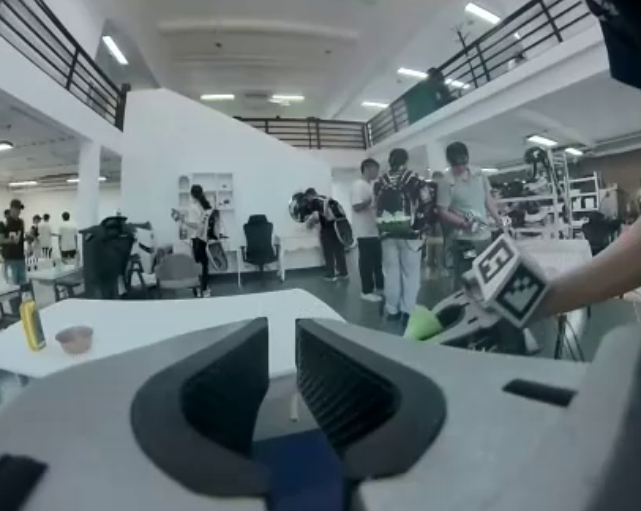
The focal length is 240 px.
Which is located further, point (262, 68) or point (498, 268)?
point (262, 68)

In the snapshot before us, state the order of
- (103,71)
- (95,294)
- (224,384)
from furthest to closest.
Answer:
1. (103,71)
2. (95,294)
3. (224,384)

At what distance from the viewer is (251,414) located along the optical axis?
3.67 inches

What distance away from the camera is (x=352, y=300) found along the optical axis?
9.590 ft

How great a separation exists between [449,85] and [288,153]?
306.4cm

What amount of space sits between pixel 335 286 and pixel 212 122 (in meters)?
3.257

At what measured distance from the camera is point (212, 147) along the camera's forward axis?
3.241 m

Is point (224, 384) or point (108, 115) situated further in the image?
point (108, 115)

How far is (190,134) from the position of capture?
10.093 ft

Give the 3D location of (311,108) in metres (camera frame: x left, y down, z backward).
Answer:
(0.119, -3.578, -5.086)

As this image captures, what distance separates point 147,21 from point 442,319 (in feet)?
20.022

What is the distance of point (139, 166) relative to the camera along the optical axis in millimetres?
2839

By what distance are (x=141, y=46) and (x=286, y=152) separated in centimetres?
358.8

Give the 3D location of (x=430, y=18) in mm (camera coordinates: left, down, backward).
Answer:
(-2295, -4193, -2941)

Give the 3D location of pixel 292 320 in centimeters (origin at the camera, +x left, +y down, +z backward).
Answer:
(8.8, 22.0, -79.7)

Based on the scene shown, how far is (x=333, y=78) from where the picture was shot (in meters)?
4.974

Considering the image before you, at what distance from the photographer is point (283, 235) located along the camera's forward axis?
12.298 ft

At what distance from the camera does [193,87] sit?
4.040m

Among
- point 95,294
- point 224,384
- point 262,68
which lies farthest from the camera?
point 262,68

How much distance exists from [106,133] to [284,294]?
145.90 inches

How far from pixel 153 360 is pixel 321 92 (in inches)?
254.99

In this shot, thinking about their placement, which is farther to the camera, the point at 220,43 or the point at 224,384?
the point at 220,43

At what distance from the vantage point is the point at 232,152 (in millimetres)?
3381
